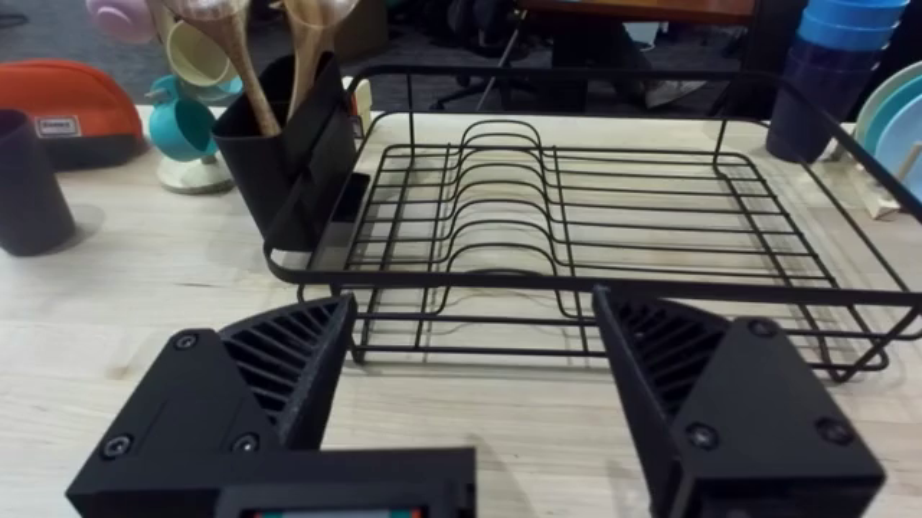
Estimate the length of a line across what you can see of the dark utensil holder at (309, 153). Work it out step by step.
Real size ≈ 13.1 cm
Edge pixels: (262, 72), (331, 217)
Apparent size = √((331 − 262)² + (217 − 72)²) = 161 px
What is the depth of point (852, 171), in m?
0.522
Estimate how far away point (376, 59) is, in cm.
310.9
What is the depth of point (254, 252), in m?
0.444
